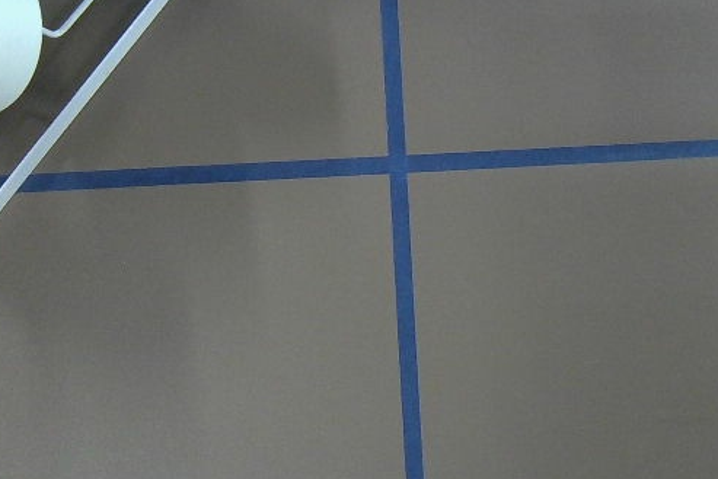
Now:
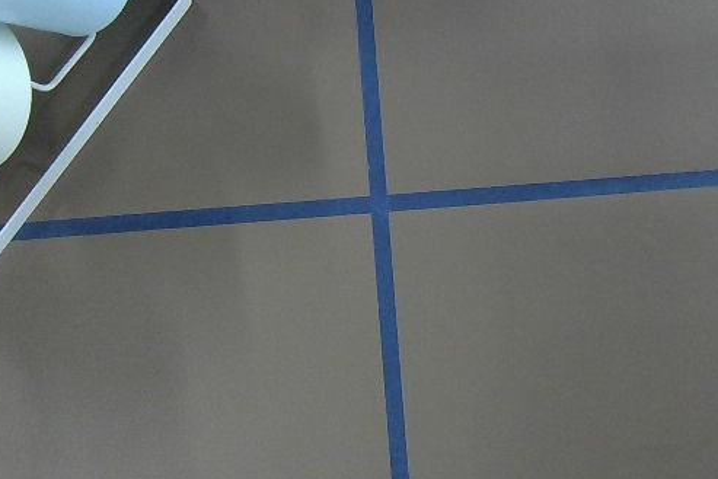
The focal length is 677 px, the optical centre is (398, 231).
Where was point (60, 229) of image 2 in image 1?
[67, 182]
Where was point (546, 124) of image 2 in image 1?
[572, 86]
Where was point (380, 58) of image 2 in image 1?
[402, 14]
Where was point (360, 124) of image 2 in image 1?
[379, 81]
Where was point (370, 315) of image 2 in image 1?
[385, 279]
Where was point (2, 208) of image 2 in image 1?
[7, 159]
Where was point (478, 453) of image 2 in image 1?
[492, 423]
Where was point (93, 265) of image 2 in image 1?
[101, 220]
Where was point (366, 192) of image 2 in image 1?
[384, 152]
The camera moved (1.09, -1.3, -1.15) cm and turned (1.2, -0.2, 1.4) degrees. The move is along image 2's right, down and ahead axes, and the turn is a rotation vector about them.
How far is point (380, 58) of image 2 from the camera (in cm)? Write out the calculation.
Match in image 1: (402, 14)
Lens distortion: small
Without the rotation = (402, 14) rotated by (-1.2, 0.2, -1.4) degrees = (399, 29)
Disparity in y = 29 - 58 = -29 px
Pixels from centre = 29 - 231 = -202 px
Depth = (focal length × move down - pixels from centre × move ahead) / disparity = (677 × (-1.3) - (-202) × (-1.15)) / (-29) = (-880.1 - 232.3) / (-29) = -1112.4 / (-29) = 38.4 cm
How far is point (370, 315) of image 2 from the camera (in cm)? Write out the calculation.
Match in image 1: (385, 279)
Lens distortion: small
Without the rotation = (385, 279) rotated by (-1.2, 0.2, -1.4) degrees = (389, 294)
Disparity in y = 294 - 315 = -21 px
Pixels from centre = 294 - 231 = 63 px
Depth = (focal length × move down - pixels from centre × move ahead) / disparity = (677 × (-1.3) - 63 × (-1.15)) / (-21) = (-880.1 - (-72.45)) / (-21) = -807.65 / (-21) = 38.5 cm
